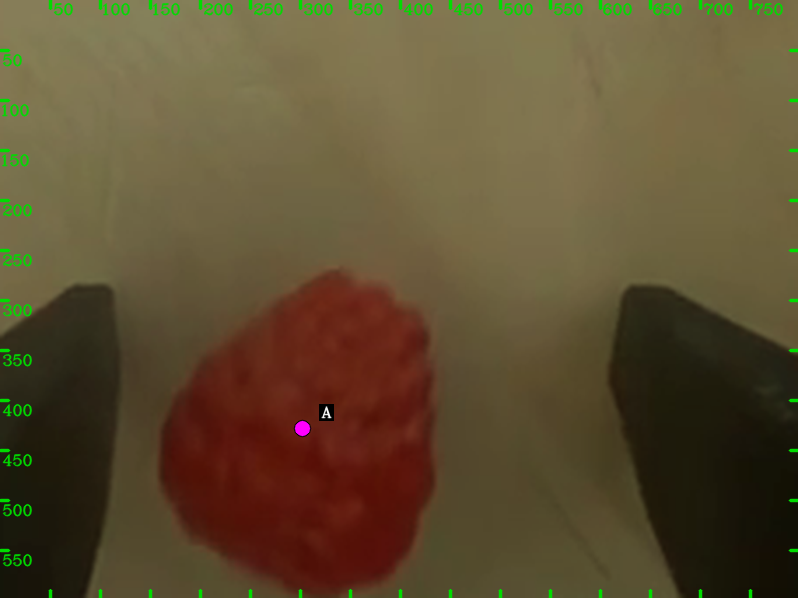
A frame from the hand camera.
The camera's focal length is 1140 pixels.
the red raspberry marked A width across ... 2.1 centimetres
